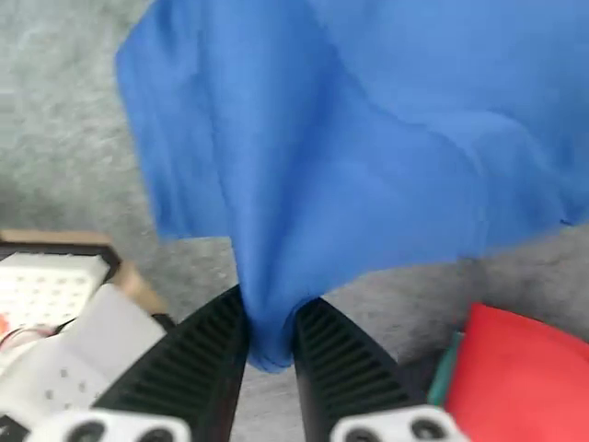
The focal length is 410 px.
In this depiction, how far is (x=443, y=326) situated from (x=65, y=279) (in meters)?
0.212

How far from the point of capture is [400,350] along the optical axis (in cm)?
25.6

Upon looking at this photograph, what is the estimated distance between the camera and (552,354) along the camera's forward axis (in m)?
0.196

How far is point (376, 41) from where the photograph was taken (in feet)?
0.553

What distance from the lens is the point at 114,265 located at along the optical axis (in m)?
0.234

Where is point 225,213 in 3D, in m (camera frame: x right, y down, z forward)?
(-0.040, -0.004, 0.213)

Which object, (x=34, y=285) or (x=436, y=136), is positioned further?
(x=34, y=285)

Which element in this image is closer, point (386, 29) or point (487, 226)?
point (386, 29)

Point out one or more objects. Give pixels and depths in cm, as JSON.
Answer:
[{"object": "blue shirt", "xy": [368, 157], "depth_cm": 17.6}]

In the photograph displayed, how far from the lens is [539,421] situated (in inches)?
8.01

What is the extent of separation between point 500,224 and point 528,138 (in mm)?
41

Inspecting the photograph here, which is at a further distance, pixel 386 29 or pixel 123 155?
pixel 123 155

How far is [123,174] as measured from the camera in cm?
20.9

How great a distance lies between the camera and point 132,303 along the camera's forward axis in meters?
0.231

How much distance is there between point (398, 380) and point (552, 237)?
0.174 m

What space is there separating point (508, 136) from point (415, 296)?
0.100m

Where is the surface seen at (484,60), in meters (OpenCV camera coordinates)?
(0.075, -0.067, 0.172)

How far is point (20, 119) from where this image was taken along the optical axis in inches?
7.77
